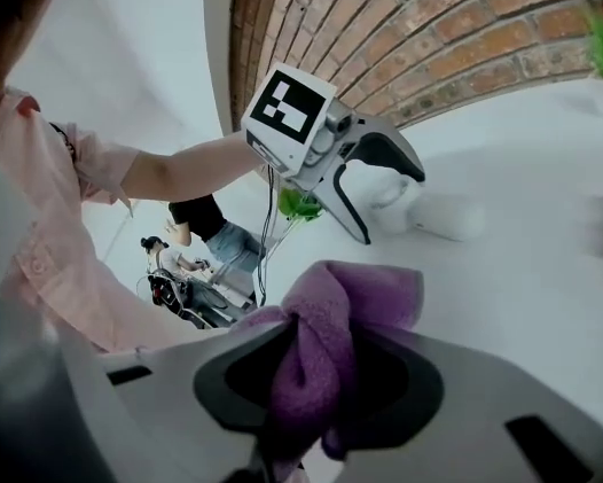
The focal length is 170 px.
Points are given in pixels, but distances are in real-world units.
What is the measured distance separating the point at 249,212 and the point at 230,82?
5.050 ft

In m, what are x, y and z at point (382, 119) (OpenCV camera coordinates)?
(0.090, -0.141, 0.159)

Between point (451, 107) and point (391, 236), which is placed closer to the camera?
point (391, 236)

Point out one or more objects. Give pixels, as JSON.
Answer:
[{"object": "purple terry cloth", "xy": [337, 306]}]

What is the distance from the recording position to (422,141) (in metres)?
0.271

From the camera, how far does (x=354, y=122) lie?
0.527 feet

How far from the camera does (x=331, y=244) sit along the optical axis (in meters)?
0.299

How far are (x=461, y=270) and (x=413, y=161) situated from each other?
0.441ft

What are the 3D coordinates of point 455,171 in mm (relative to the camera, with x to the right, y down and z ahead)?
(198, -90, 163)

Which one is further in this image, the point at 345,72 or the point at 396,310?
the point at 345,72

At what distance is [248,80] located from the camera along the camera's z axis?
0.635m

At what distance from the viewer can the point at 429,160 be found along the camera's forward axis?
0.724ft

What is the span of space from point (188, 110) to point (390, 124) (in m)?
1.846

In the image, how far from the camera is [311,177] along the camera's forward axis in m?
0.174

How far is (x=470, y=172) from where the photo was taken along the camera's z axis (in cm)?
14.2

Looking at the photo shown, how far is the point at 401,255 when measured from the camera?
0.168 meters

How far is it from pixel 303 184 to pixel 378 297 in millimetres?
129

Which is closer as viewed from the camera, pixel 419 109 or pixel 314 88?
pixel 314 88
